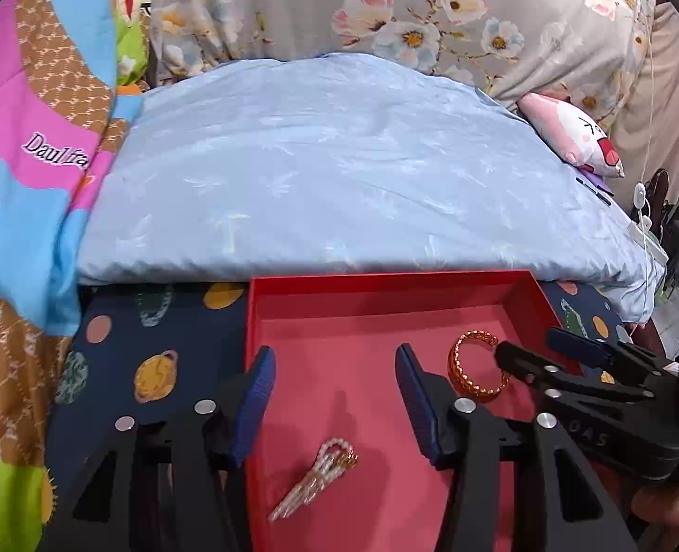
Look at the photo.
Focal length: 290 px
In terms of distance from the camera, does point <151, 230> exceed the pearl hair clip? Don't guess: give "missing" if it isn't shown.

Yep.

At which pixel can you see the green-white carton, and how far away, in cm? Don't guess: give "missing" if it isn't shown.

missing

Give a pixel on the pale blue quilt, and its distance along the optical axis in cm. Don't guess: give "missing" if it isn't shown.

<333, 166>, 32 centimeters

In this picture, how far from the camera is the red box at <428, 331>? (in cm) Roughly is fine. Just the number. Don't guess: give "missing" if it isn't shown.

23

